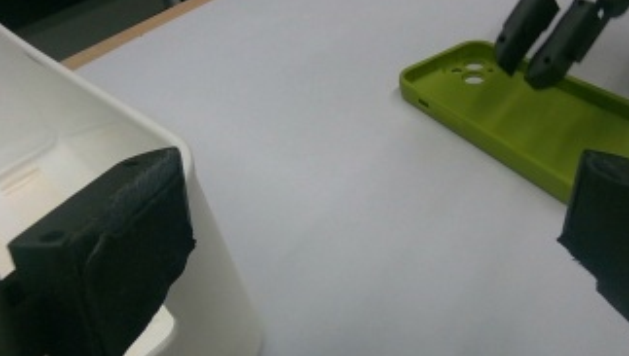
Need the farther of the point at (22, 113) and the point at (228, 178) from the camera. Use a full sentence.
Comparing the point at (22, 113) with the point at (228, 178), the object at greater depth is the point at (22, 113).
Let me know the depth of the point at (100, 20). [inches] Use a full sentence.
The z-distance from the camera to the point at (100, 20) is 67.5 inches.
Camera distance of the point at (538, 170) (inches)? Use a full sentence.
From the lens, the point at (538, 170) is about 8.1 inches away.
